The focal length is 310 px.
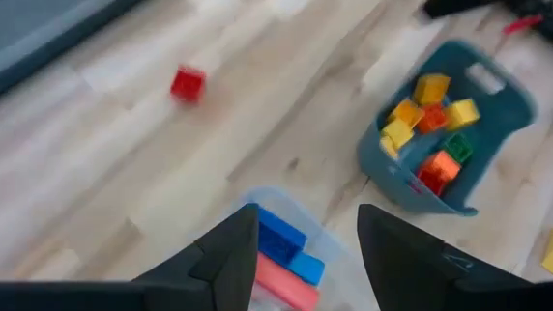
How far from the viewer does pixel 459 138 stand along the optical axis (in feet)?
1.330

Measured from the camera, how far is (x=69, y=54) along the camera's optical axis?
364 mm

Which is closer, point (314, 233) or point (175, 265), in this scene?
point (175, 265)

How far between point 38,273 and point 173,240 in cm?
12.2

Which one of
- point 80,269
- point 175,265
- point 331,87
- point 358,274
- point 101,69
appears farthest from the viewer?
point 331,87

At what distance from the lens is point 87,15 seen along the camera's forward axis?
370 millimetres

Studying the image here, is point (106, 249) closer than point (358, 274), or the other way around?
point (106, 249)

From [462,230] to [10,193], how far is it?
1.651 ft

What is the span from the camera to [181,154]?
351 millimetres

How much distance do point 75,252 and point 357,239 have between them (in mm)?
291

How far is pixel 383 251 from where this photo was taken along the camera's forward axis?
0.084 m

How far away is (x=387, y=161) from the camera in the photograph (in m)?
0.323

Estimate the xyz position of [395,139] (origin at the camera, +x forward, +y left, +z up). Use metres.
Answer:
(0.370, -0.142, 0.019)

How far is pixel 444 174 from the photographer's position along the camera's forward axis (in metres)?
0.370

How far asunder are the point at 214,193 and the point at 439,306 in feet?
0.987

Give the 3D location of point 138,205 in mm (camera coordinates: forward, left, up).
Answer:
(325, 143, -52)

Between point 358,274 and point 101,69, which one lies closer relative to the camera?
point 358,274

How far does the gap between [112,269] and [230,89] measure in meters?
0.235

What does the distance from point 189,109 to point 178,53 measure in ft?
0.257

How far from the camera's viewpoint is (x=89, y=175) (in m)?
0.326

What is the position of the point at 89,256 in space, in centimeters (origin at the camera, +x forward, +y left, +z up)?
(30.1, 18.1, -9.8)

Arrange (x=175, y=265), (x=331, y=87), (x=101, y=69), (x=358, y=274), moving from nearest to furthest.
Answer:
(x=175, y=265) < (x=358, y=274) < (x=101, y=69) < (x=331, y=87)

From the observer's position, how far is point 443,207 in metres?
0.308
